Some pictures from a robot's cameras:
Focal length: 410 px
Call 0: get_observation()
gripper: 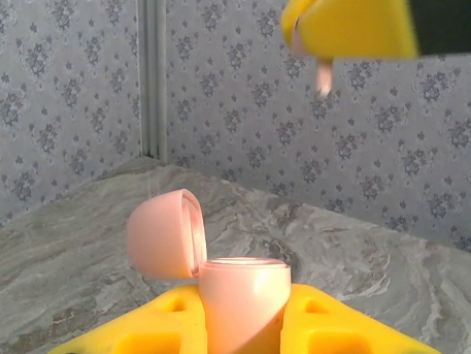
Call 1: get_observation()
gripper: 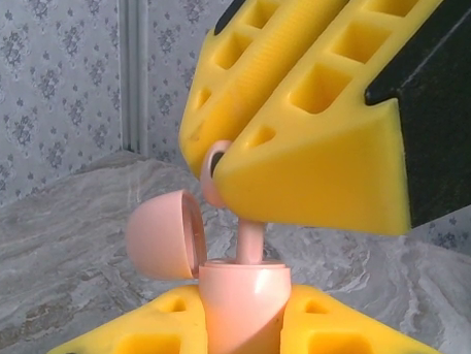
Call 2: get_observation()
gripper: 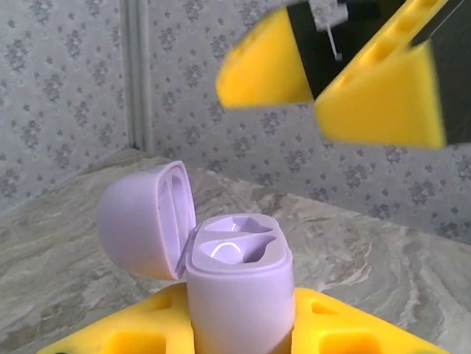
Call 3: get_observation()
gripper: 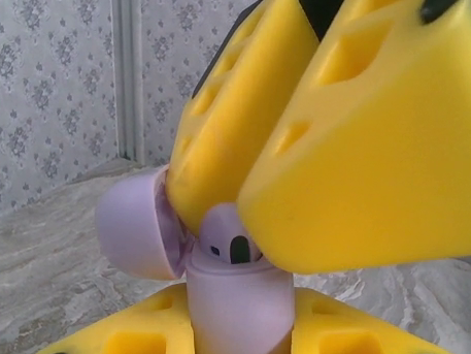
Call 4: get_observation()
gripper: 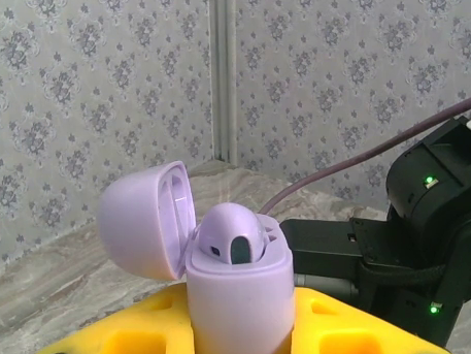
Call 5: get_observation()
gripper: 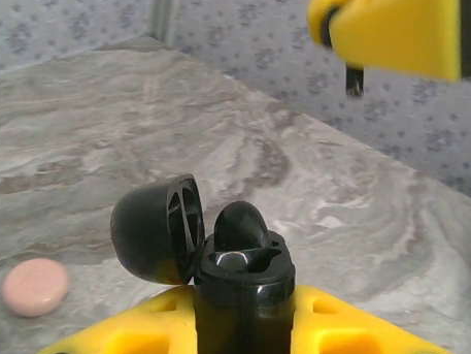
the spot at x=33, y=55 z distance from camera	643 mm
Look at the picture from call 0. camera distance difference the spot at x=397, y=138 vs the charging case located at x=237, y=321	600 mm
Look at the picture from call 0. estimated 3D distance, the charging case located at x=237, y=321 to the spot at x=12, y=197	662 mm
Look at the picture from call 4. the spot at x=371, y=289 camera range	245 mm
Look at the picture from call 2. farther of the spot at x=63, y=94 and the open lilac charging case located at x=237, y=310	The spot at x=63, y=94
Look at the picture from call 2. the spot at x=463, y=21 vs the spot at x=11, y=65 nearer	The spot at x=463, y=21
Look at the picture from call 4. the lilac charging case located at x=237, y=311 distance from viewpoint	68 mm
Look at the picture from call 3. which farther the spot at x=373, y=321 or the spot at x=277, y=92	The spot at x=277, y=92
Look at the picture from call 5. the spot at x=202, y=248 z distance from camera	88 mm
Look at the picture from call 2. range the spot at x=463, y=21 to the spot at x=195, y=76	722 mm
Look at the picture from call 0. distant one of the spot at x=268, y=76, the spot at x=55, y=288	The spot at x=268, y=76
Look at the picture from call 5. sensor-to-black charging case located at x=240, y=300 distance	72 mm
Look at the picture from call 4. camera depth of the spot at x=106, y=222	73 mm
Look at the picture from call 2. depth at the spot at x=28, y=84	640 mm
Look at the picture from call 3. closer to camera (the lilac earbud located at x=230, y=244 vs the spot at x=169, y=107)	The lilac earbud located at x=230, y=244
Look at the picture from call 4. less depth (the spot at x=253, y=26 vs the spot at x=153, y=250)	The spot at x=153, y=250
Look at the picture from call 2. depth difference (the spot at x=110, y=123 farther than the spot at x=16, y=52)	236 mm
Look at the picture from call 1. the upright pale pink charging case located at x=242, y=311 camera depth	79 mm
